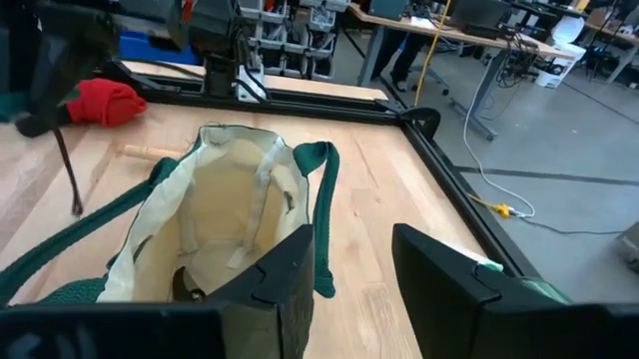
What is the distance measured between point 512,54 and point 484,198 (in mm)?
1494

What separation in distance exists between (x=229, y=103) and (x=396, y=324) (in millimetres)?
452

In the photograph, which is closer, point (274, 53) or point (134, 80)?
point (134, 80)

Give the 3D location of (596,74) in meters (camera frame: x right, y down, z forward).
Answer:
(4.264, -1.661, 4.946)

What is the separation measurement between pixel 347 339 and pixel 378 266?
0.325 ft

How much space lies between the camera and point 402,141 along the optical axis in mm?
633

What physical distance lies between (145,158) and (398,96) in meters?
2.970

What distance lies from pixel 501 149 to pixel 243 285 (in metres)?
3.058

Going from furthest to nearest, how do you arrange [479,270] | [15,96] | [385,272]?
[385,272] > [15,96] > [479,270]

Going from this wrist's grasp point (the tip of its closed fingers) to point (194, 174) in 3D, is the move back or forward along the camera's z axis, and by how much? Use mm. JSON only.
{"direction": "forward", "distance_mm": 153}

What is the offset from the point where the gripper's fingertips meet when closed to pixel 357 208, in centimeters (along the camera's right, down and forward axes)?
(4.0, 2.0, 33.9)

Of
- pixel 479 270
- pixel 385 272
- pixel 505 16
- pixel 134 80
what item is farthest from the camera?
pixel 505 16

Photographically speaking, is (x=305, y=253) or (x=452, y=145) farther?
(x=452, y=145)

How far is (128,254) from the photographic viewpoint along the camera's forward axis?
0.178m

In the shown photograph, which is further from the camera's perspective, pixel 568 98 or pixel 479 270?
pixel 568 98

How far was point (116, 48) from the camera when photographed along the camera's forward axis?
0.252m

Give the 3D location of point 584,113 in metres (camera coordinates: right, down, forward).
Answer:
(3.234, -0.839, 3.920)

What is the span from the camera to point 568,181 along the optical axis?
2.473 meters

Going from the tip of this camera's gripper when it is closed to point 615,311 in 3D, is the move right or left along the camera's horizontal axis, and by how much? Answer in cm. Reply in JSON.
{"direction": "right", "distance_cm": 2.1}

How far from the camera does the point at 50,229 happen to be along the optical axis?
1.066 ft

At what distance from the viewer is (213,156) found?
0.270m

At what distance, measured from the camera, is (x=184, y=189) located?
0.234 meters

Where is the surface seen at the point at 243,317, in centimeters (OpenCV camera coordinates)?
(-1.0, 1.7, 4.0)

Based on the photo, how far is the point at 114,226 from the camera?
34.4 cm

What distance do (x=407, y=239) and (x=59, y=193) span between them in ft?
1.376

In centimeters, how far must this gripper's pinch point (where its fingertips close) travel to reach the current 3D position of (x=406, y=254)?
2.3

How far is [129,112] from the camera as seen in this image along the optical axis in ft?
1.570
